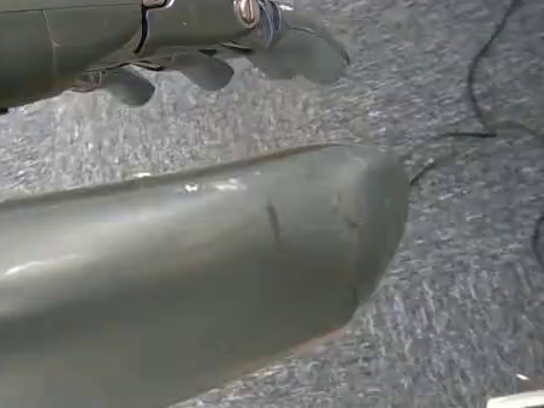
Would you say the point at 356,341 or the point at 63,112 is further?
the point at 63,112

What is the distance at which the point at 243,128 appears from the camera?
2.280ft

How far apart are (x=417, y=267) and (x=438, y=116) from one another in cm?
18.0

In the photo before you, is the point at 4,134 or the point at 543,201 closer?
the point at 543,201

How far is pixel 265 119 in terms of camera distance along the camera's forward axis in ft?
2.263

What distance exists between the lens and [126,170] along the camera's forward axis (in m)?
0.726

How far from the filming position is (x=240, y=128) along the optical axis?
27.42 inches

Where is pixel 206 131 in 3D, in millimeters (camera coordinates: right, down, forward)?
(-92, -99, 708)

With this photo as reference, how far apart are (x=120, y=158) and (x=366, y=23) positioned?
0.384 meters

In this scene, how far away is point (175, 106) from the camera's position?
2.398ft

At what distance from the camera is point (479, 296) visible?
1.819 feet

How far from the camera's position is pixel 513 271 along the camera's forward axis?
0.552 m

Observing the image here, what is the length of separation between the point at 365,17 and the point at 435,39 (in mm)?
96

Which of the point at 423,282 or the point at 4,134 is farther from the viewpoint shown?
the point at 4,134

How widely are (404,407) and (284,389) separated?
12.8cm

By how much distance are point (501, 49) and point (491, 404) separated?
0.390m

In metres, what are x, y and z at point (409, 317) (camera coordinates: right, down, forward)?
(0.144, 0.120, 0.569)

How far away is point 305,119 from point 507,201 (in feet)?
0.826

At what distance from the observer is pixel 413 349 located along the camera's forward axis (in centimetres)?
55.9

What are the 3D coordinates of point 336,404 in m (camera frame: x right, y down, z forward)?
(0.067, 0.215, 0.568)

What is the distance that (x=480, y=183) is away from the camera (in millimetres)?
586
